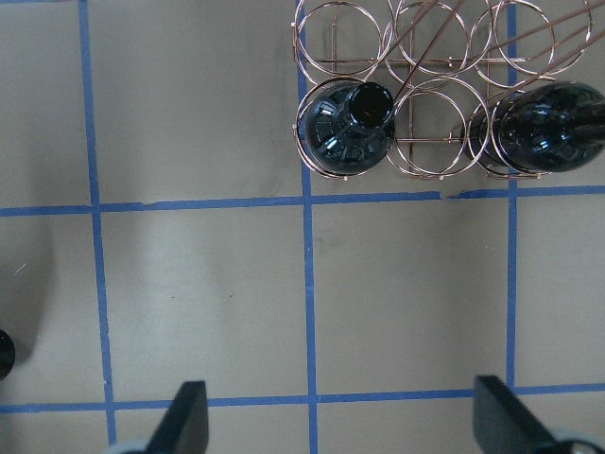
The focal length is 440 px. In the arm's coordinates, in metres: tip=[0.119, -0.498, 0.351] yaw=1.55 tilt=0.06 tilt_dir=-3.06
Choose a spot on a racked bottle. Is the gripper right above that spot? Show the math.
Racked bottle: pixel (347, 109)
Where the gripper would land: (318, 266)
Gap right in the picture ≈ 0.013 m
Gap up in the picture ≈ 0.123 m
Picture right, in the arm's axes = (cos(yaw), sin(yaw)) = (cos(1.55), sin(1.55)) = (0.021, 1.000)
Picture up, in the arm's axes = (-sin(yaw), cos(yaw)) = (-1.000, 0.021)
Move = gap right × picture right + gap up × picture up = 0.013 × (0.021, 1.000) + 0.123 × (-1.000, 0.021) = (-0.123, 0.016) m
Target = tip + move = (0.119, -0.498) + (-0.123, 0.016) = (-0.004, -0.482) m
Distance to move = √((-0.123)² + 0.016²) = 0.124 m
Lined up (within 0.02 m)? 0.124 ≥ 0.02, so no
